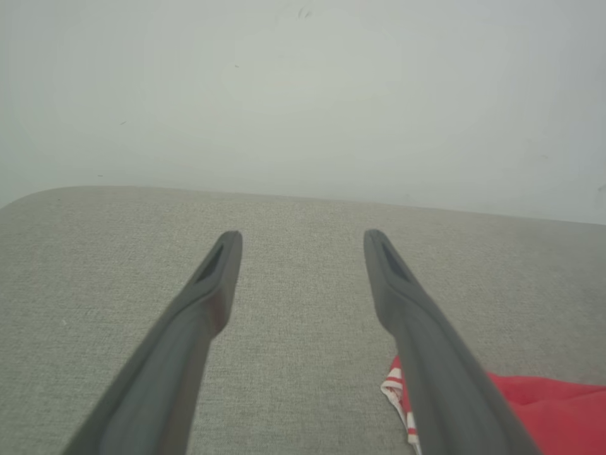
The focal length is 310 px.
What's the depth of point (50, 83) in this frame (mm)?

The depth of point (50, 83) is 533 mm.

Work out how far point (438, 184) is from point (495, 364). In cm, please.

The 3D distance between point (438, 184) and point (495, 364) comes to 47.2 cm.

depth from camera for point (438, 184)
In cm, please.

In this image, the depth of point (438, 184) is roughly 65.5 cm.

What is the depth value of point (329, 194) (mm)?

Looking through the camera, point (329, 194) is about 661 mm away.

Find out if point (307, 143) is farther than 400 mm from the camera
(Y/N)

Y

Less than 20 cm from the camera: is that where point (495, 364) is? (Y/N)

N

